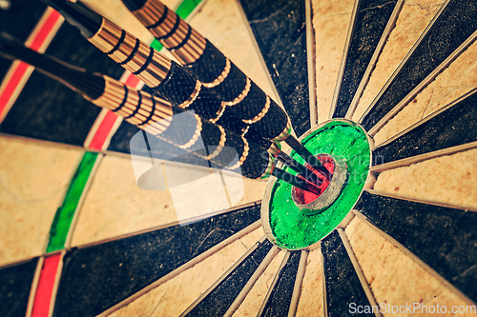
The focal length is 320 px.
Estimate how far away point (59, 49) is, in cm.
8.6
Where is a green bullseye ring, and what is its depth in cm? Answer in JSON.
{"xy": [325, 221], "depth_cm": 7.1}
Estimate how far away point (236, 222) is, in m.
0.084
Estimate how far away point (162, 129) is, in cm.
5.4
